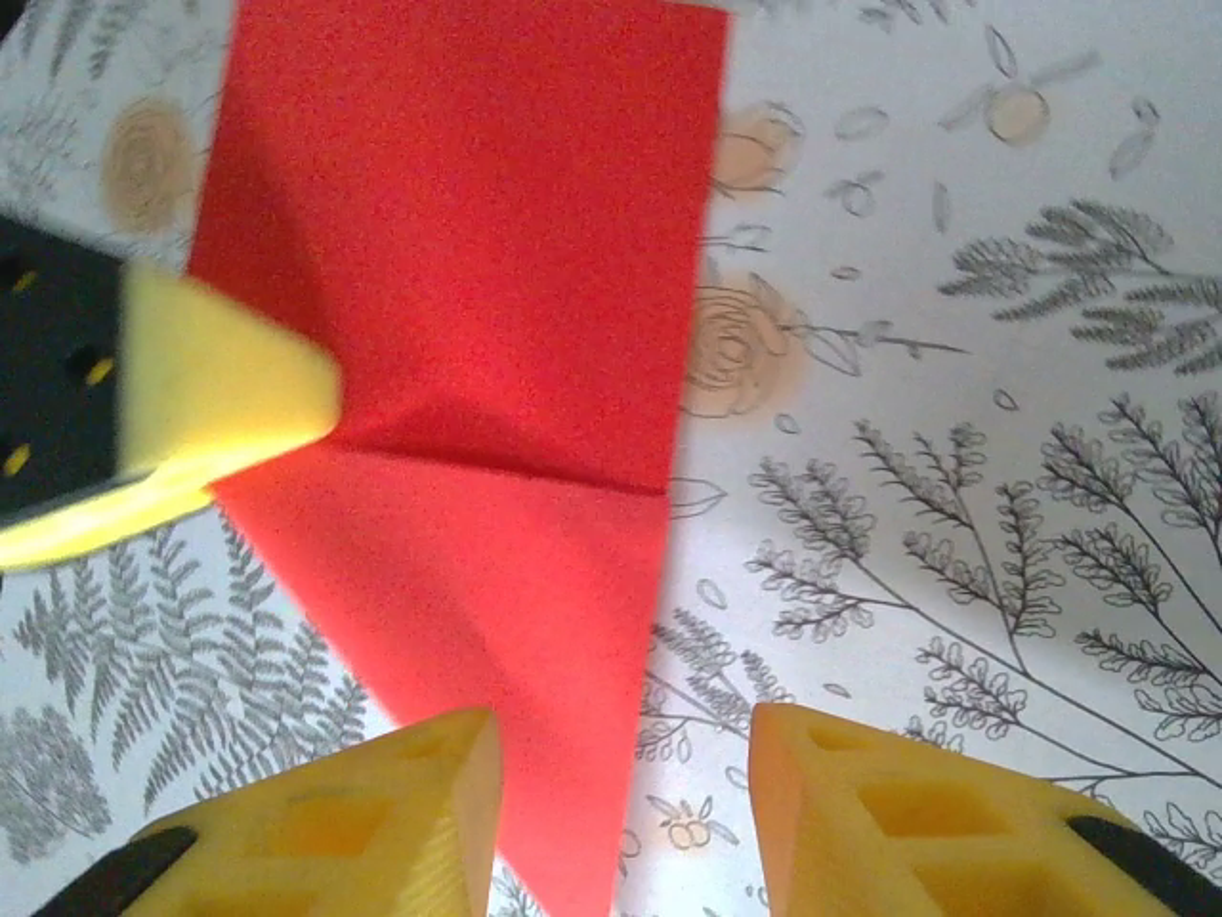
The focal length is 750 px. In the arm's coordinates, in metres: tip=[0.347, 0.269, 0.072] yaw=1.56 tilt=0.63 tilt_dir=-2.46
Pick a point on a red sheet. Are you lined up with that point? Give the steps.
Red sheet: pixel (455, 190)
Where the gripper would land if lowered straight down: (749, 646)
Error right in the image ~ -0.060 m
Error up in the image ~ 0.097 m
Image right, in the arm's axes = (cos(yaw), sin(yaw)) = (cos(1.56), sin(1.56)) = (0.011, 1.000)
Image up, in the arm's axes = (-sin(yaw), cos(yaw)) = (-1.000, 0.011)
Move = error right * image right + error up * image up = -0.060 * (0.011, 1.000) + 0.097 * (-1.000, 0.011) = (-0.098, -0.059) m
Target = tip + move = (0.347, 0.269) + (-0.098, -0.059) = (0.249, 0.210) m
Length of the move = sqrt((-0.098)**2 + (-0.059)**2) = 0.114 m
Lined up (within 0.02 m)? 0.114 >= 0.02, so no
